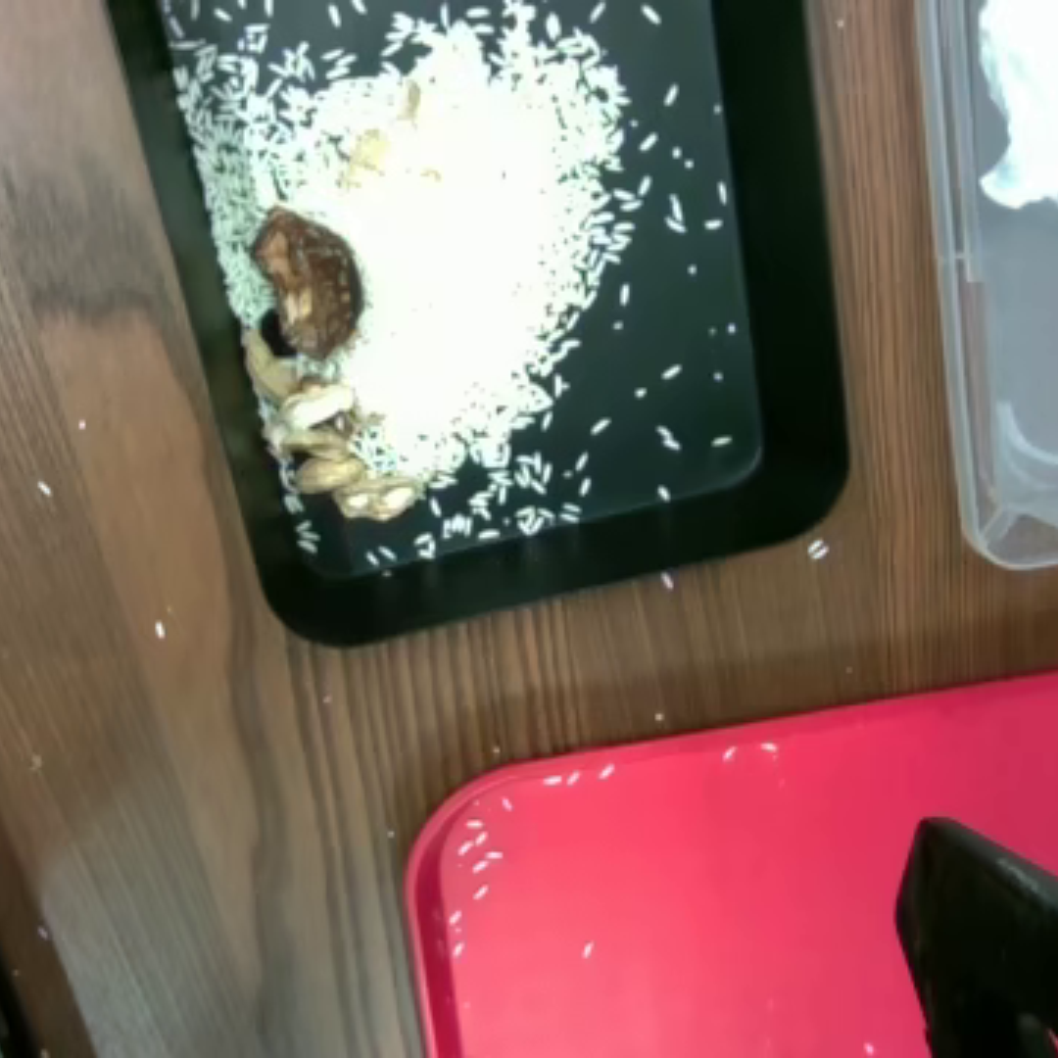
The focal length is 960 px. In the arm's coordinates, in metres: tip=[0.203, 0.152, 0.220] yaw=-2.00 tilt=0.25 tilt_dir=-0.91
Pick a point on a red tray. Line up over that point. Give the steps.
Red tray: pixel (650, 883)
Where the gripper would land: (361, 470)
Error right in the picture ≈ 0.113 m
Error up in the picture ≈ -0.168 m
Picture right, in the arm's axes = (cos(yaw), sin(yaw)) = (cos(-2.00), sin(-2.00)) = (-0.416, -0.909)
Picture up, in the arm's axes = (-sin(yaw), cos(yaw)) = (0.909, -0.416)
Move = error right × picture right + error up × picture up = 0.113 × (-0.416, -0.909) + (-0.168) × (0.909, -0.416) = (-0.200, -0.033) m
Goal = tip + move = (0.203, 0.152) + (-0.200, -0.033) = (0.003, 0.119) m
Length of the move = √((-0.200)² + (-0.033)²) = 0.203 m
Lined up before the move (within 0.02 m)? 0.203 ≥ 0.02, so no
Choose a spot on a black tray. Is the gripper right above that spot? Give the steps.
Black tray: pixel (753, 495)
Where the gripper would land: (361, 470)
Error right in the picture ≈ 0.139 m
Error up in the picture ≈ -0.010 m
Picture right, in the arm's axes = (cos(yaw), sin(yaw)) = (cos(-2.00), sin(-2.00)) = (-0.416, -0.909)
Picture up, in the arm's axes = (-sin(yaw), cos(yaw)) = (0.909, -0.416)
Move = error right × picture right + error up × picture up = 0.139 × (-0.416, -0.909) + (-0.010) × (0.909, -0.416) = (-0.067, -0.122) m
Goal = tip + move = (0.203, 0.152) + (-0.067, -0.122) = (0.136, 0.030) m
Length of the move = √((-0.067)² + (-0.122)²) = 0.139 m
Lined up (within 0.02 m)? 0.139 ≥ 0.02, so no
